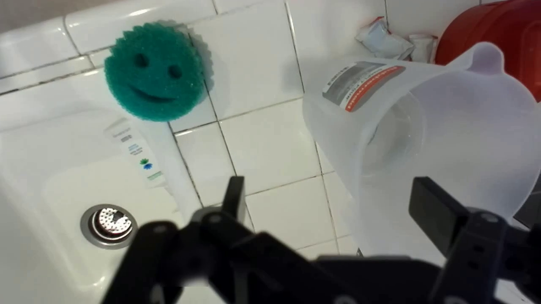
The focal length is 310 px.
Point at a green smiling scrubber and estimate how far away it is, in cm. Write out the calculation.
Position in the image: (153, 63)
Endpoints: (112, 94), (196, 52)
Span in the image = √((196 − 112)² + (94 − 52)²) = 94 px
True span ≈ 9.4 cm
Depth = focal length × true span ÷ span in the image = 310 × 9.4 ÷ 94 = 31.0 cm
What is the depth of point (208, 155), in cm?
39.2
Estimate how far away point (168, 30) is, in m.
0.307
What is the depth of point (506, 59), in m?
0.321
